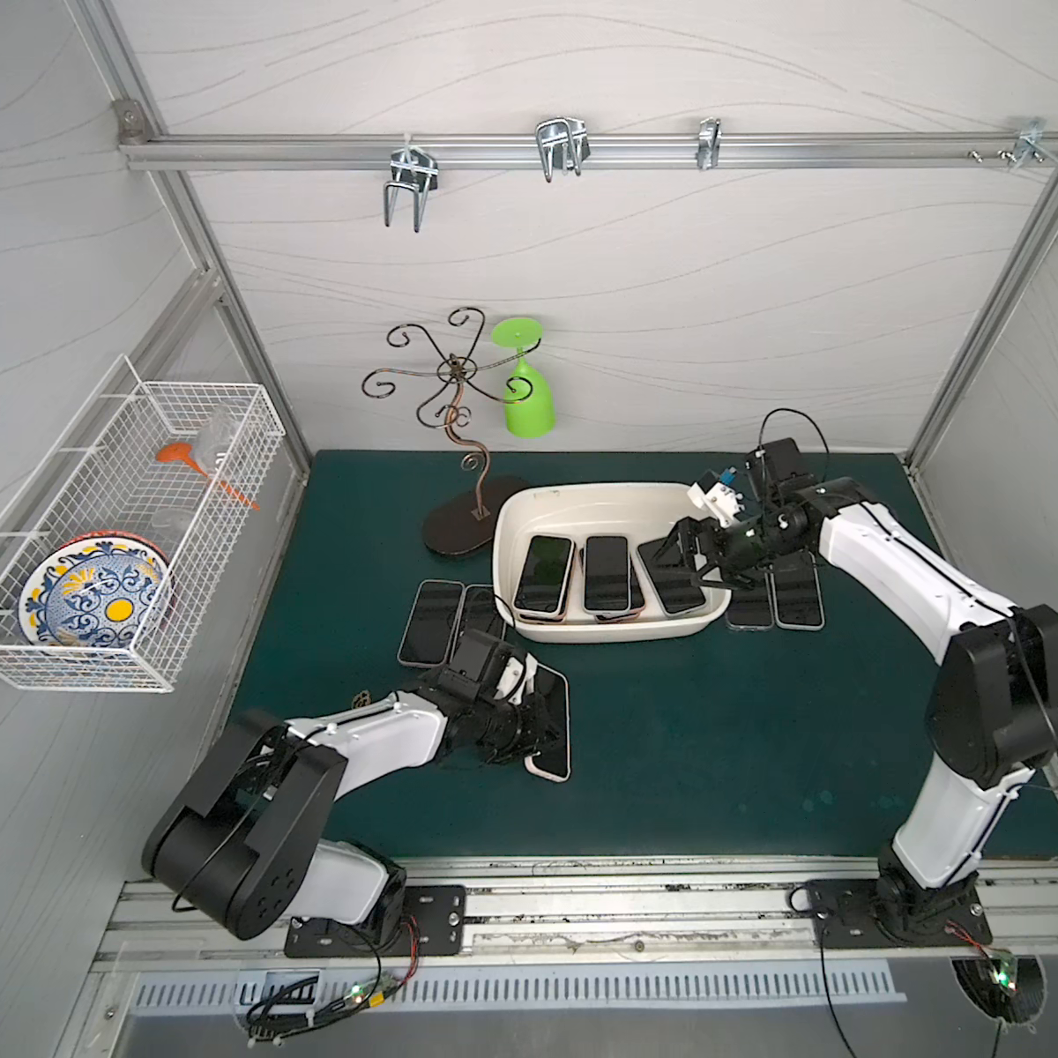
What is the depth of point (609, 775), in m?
0.859
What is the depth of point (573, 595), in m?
1.033
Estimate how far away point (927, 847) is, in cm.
62.2
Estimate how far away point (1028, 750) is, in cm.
50.0
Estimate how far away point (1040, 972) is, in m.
0.721
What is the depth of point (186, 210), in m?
0.871
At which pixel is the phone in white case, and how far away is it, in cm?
(741, 613), 101.2 cm
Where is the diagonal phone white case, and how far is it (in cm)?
(797, 604), 100.8 cm
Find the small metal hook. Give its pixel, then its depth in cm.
(708, 145), 80.4 cm
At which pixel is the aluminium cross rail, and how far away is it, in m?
(141, 151), 0.788 m
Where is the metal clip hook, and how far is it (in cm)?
(563, 142), 78.5 cm
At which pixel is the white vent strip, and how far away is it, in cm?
(856, 982), 71.6 cm
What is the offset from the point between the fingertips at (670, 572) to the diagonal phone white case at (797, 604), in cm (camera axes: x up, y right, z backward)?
-6.1, 21.6, -13.6
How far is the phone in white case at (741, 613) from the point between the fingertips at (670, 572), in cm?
20.6
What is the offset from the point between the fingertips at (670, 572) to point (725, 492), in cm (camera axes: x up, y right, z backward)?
10.7, 6.7, 3.4
